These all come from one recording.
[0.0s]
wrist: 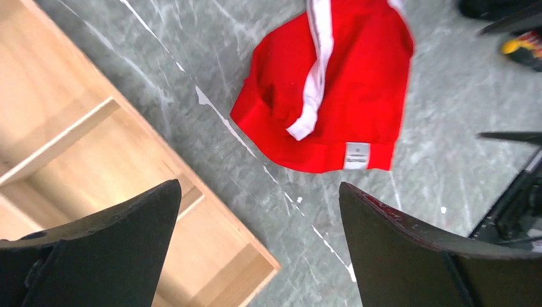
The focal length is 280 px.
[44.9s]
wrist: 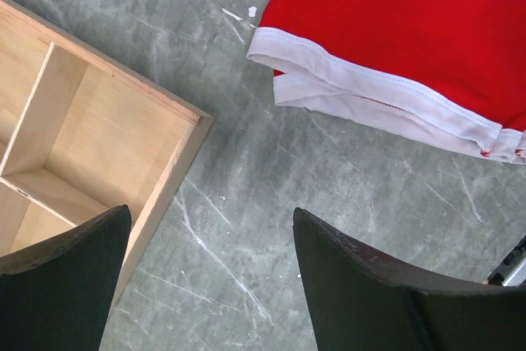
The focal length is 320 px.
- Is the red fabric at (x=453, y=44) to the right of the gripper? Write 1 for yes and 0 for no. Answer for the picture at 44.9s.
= 1
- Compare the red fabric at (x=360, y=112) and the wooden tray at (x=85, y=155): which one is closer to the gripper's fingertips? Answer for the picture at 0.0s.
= wooden tray
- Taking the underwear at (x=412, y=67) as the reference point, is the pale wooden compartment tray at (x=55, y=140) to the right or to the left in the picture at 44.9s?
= left
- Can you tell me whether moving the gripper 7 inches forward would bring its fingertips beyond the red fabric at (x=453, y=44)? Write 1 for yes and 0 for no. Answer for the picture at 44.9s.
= 1
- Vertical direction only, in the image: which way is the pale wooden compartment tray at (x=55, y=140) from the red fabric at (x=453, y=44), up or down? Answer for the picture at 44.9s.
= down
